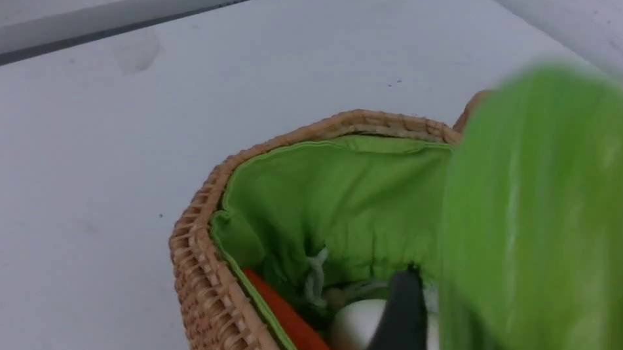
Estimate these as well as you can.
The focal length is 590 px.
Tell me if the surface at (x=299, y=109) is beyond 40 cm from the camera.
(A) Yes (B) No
(A)
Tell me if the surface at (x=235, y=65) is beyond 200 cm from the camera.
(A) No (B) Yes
(A)
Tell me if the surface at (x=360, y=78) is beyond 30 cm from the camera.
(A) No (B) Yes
(B)
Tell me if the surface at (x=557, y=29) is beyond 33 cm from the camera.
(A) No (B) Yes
(B)
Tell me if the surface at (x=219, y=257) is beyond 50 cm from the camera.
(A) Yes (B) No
(B)
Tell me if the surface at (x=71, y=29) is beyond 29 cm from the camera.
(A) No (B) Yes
(B)
